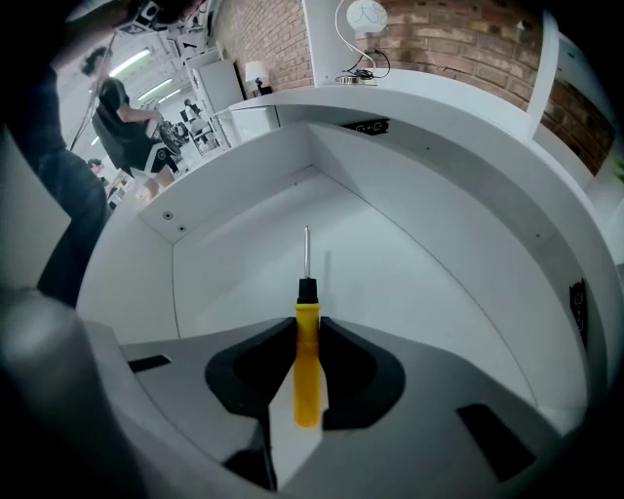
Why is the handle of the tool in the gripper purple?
It isn't purple; it's yellow and black.
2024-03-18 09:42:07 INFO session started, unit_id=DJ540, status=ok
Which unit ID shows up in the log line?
DJ540
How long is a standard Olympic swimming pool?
An Olympic swimming pool is 50 metres long.
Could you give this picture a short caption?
Gripper holding a tool over an empty drawer
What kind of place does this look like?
An indoor workspace with brick walls
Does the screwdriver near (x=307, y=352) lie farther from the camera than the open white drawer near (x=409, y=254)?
No.
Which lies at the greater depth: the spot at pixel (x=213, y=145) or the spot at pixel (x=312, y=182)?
The spot at pixel (x=213, y=145).
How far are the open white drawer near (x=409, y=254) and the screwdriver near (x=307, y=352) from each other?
139 millimeters.
